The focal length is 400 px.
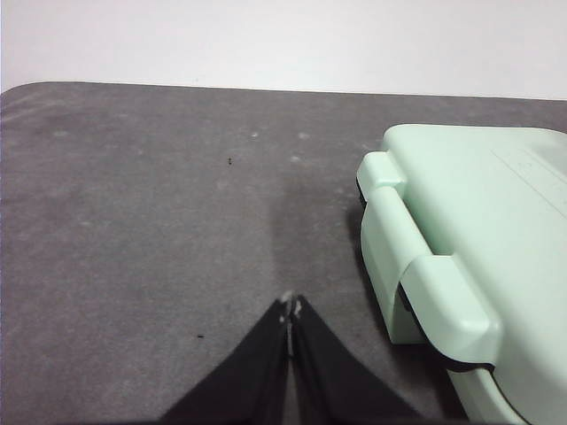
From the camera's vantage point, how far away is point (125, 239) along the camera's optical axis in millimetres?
328

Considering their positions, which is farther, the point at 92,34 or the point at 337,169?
the point at 92,34

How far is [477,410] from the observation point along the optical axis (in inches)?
7.25

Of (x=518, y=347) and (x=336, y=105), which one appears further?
(x=336, y=105)

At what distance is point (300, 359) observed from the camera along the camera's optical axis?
0.098 metres

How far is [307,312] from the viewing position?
0.348 ft

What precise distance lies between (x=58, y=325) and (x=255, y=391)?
0.231m

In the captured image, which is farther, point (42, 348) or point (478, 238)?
point (42, 348)

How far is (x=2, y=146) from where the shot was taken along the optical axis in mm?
451

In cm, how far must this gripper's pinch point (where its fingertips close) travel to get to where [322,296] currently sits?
17.0

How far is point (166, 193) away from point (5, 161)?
7.26 inches

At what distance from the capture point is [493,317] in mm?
174

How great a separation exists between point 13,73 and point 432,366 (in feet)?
2.392

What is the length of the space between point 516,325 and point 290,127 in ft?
1.415

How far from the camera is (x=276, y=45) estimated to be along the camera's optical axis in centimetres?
65.3

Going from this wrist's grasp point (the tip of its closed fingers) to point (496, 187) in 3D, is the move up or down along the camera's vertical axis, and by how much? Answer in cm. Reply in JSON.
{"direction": "up", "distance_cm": 4.6}

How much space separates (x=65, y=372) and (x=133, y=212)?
0.160 m

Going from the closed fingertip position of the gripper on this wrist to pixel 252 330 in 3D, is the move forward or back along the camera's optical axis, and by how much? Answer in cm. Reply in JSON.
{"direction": "back", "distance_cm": 2.6}

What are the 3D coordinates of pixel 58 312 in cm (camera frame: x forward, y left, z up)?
(26.3, 15.0, -6.5)

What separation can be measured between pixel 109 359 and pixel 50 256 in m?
0.117

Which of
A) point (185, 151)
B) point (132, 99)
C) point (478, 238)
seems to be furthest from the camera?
point (132, 99)

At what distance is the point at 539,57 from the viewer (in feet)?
2.287

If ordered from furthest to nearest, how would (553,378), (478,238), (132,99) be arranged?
(132,99) > (478,238) > (553,378)

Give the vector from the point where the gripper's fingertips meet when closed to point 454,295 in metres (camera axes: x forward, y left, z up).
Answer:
(0.063, -0.075, -0.008)

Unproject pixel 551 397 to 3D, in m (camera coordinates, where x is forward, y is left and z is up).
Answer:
(0.150, -0.098, -0.069)

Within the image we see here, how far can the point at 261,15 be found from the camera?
62.6 centimetres

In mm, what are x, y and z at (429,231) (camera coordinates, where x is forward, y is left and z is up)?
(237, -82, -11)
